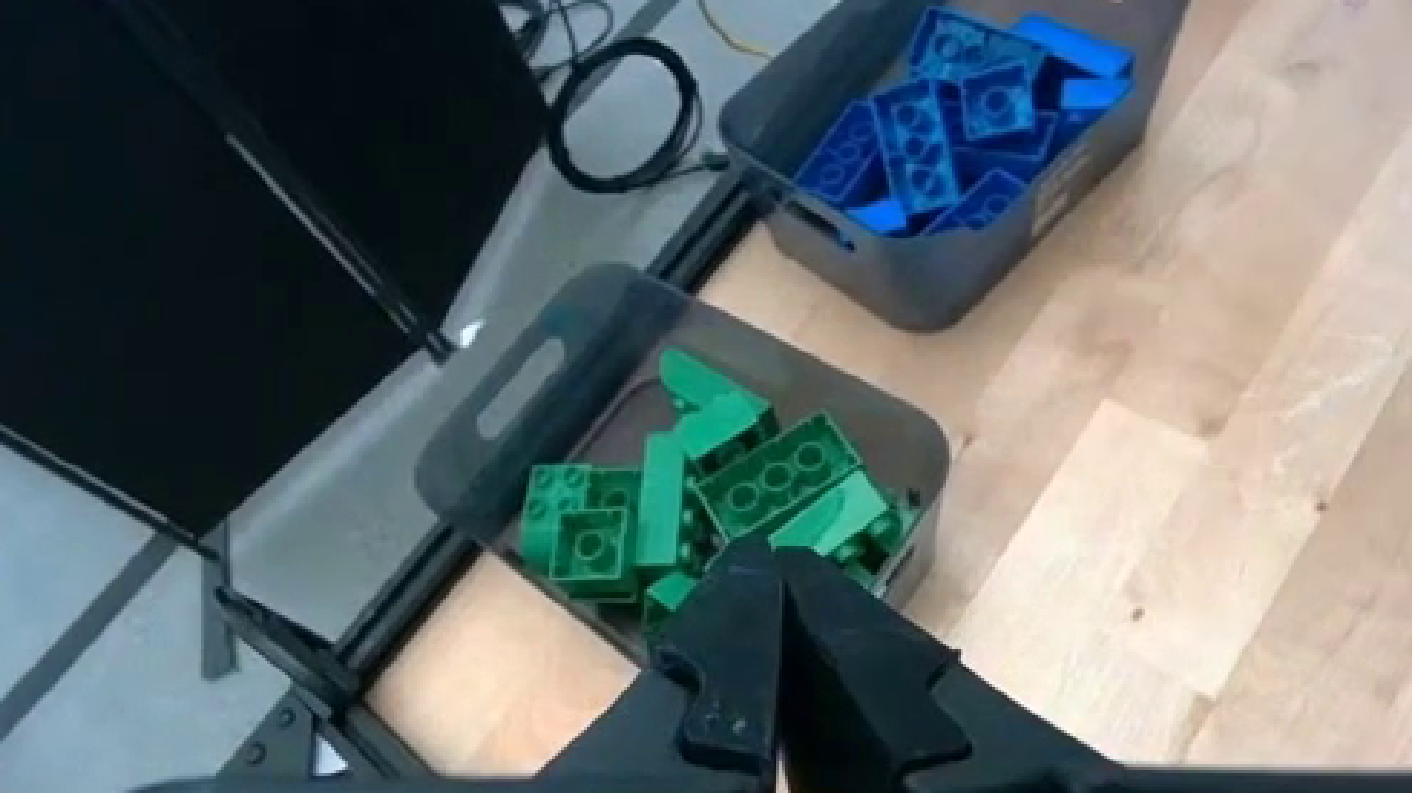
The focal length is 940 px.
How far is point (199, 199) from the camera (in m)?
1.269
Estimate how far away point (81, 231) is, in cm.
119.8
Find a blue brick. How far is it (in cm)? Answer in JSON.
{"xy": [838, 173], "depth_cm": 48.2}
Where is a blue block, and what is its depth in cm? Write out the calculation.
Position in the image: (910, 104)
Opposite edges: (910, 81), (933, 209)
Apparent size = sqrt((933 - 910)^2 + (209 - 81)^2) = 130 px
Physical size ≈ 6.7 cm
Depth = focal length * physical size / apparent size = 940 * 6.7 / 130 = 48.4 cm
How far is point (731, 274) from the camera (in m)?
0.508
